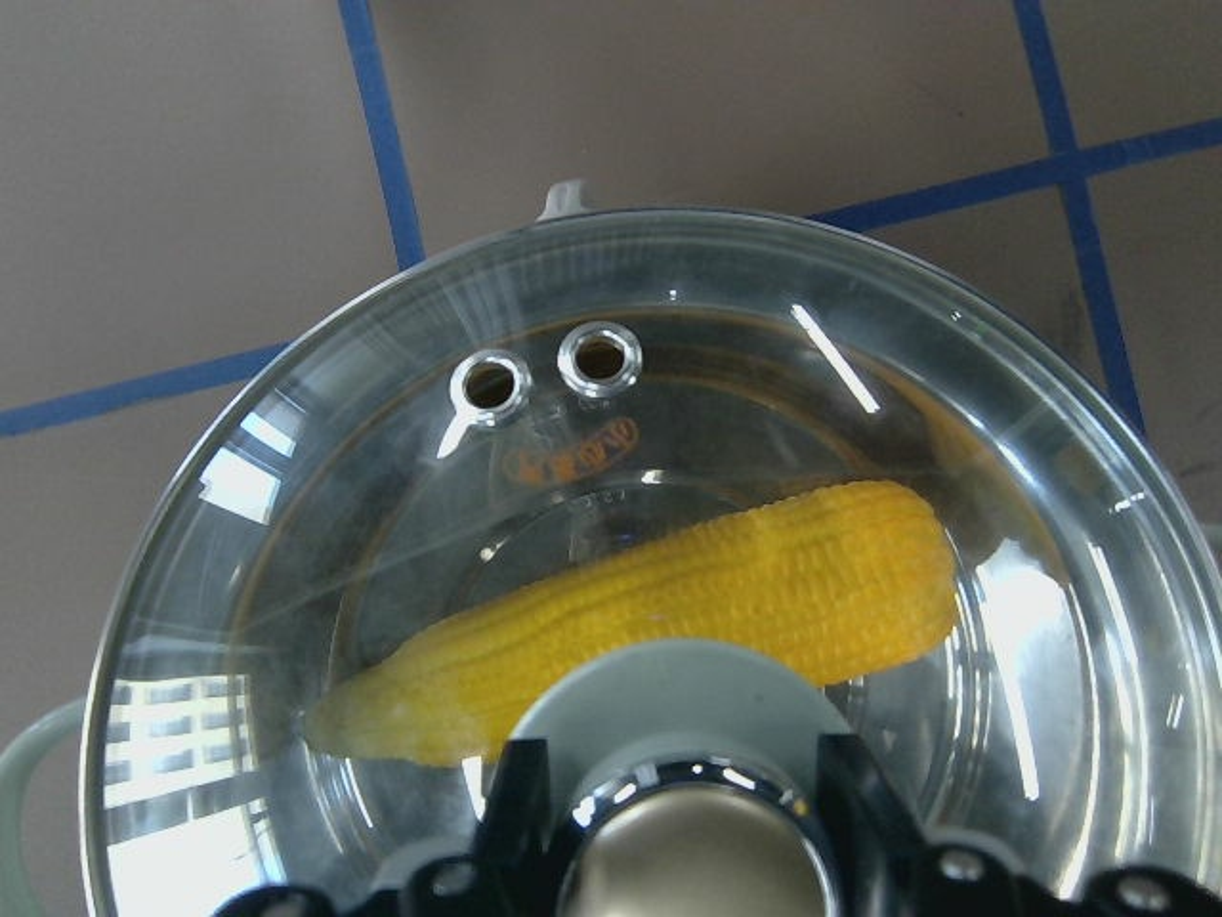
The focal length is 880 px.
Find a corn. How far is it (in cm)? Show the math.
Location: (829, 581)
Edges: (306, 734), (950, 550)
Size in pixels = sqrt((950 - 306)^2 + (734 - 550)^2) = 670 px
Real size: about 17.0 cm
Depth = focal length * real size / size in pixels = 880 * 17.0 / 670 = 22.3 cm
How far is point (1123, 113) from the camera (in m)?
0.317
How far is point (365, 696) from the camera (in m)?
0.229
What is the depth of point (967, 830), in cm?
22.9
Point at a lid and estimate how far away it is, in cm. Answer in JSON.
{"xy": [461, 367], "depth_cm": 20.3}
